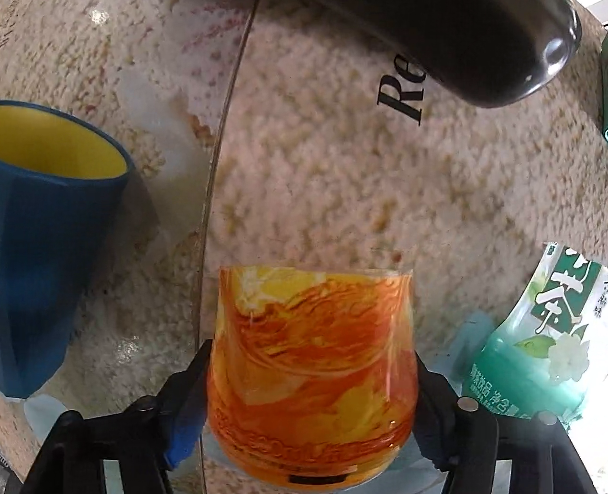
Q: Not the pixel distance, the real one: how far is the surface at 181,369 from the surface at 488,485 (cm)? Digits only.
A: 12.9
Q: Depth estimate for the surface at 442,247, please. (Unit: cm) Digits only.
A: 11.5
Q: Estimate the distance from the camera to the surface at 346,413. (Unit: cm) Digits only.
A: 6.2
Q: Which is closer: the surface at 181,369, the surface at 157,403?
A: surface at 157,403
